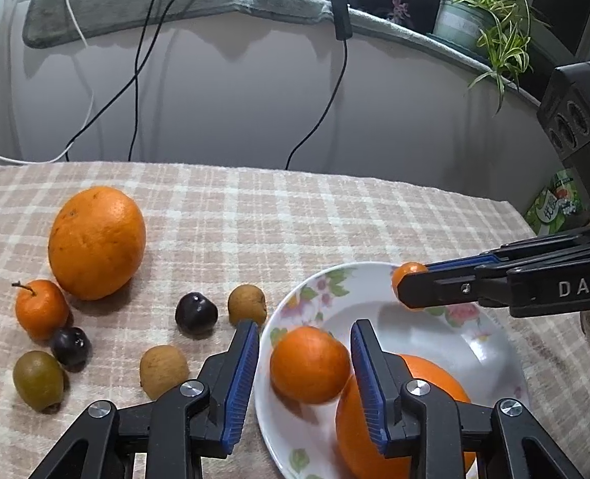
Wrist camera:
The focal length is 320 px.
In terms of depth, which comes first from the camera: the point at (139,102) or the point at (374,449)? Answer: The point at (374,449).
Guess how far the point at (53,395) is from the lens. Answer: 11.4 cm.
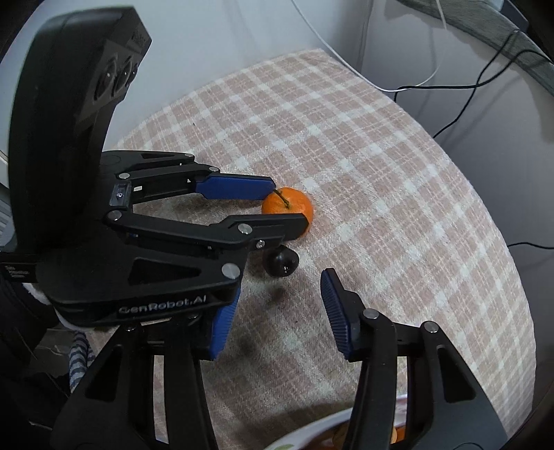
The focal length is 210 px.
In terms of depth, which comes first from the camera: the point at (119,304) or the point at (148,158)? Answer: The point at (119,304).
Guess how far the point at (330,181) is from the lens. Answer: 17.4 cm.
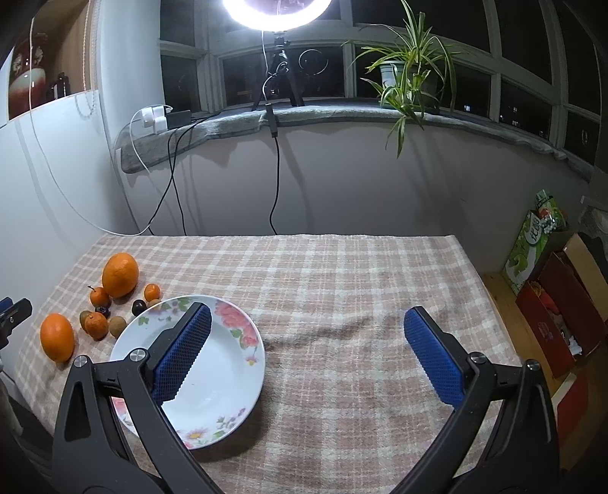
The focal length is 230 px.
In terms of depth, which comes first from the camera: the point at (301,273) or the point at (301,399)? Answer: The point at (301,399).
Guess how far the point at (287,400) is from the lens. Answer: 17.4 cm.
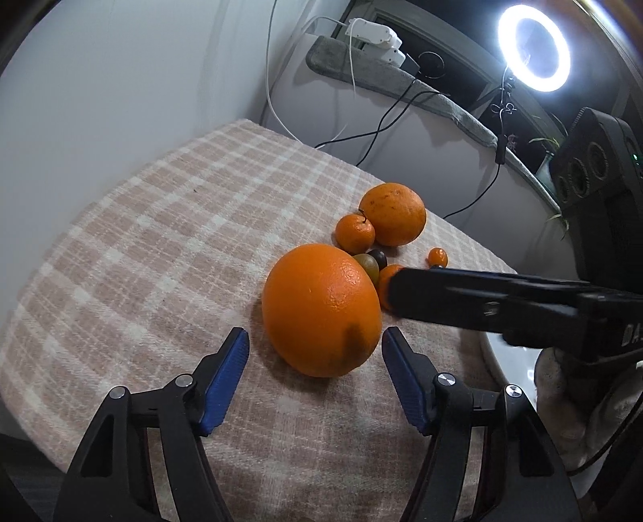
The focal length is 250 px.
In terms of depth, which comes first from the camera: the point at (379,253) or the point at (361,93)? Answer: The point at (379,253).
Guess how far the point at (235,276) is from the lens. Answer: 16.3 cm.
